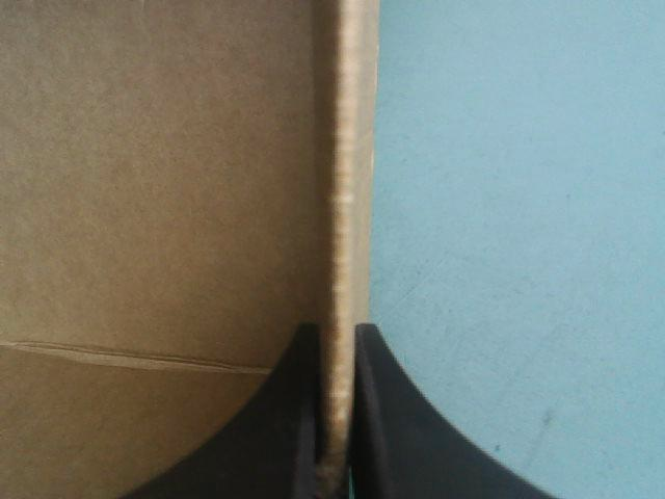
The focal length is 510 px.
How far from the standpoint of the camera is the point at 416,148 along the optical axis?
0.359 metres

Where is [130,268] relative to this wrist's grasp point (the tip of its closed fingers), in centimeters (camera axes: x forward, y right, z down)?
(5.3, -7.0, -1.7)

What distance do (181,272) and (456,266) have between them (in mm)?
217

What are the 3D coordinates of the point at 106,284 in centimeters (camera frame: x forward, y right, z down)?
(17.7, -7.7, 2.0)

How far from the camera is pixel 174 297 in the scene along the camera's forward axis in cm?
17.7

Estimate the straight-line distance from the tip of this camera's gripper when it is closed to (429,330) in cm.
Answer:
22.5

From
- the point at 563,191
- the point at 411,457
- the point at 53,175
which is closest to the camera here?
the point at 411,457

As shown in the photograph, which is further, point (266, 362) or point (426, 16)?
point (426, 16)

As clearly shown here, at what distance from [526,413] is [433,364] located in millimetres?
65

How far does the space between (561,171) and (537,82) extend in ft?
0.219

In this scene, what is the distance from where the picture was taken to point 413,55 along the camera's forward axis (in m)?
0.372

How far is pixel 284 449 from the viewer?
0.070 meters

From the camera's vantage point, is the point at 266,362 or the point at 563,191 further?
the point at 563,191

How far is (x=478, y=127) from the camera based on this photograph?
0.364m

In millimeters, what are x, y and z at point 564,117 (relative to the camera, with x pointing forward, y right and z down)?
(368, 166, -76)

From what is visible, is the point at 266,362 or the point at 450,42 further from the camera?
the point at 450,42

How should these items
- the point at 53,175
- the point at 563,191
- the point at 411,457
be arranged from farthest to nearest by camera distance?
the point at 563,191
the point at 53,175
the point at 411,457

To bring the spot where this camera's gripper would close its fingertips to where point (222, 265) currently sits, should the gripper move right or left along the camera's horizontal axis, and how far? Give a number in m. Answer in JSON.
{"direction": "left", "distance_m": 0.038}

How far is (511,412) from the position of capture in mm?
327

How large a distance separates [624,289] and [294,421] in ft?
1.101

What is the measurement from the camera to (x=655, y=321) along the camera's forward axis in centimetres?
34.2

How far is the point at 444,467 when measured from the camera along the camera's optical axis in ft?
0.218

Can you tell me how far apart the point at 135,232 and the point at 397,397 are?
11.8cm

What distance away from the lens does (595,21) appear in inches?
15.12

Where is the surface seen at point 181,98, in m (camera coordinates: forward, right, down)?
(0.161, -0.047, -0.040)

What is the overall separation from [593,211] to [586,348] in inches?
3.66

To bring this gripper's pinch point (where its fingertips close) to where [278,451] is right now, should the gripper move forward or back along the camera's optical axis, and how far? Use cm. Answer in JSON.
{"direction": "back", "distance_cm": 5.3}
